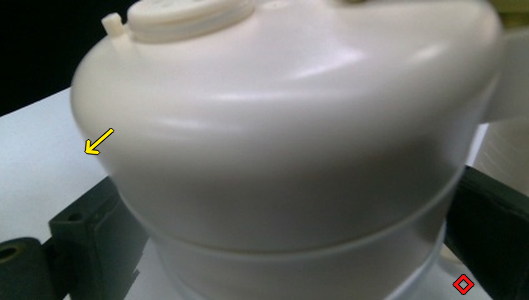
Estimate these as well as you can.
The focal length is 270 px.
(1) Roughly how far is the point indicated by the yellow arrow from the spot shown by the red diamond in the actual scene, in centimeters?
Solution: Approximately 26.8 centimeters
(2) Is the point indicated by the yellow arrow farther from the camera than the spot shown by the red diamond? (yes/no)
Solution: Yes
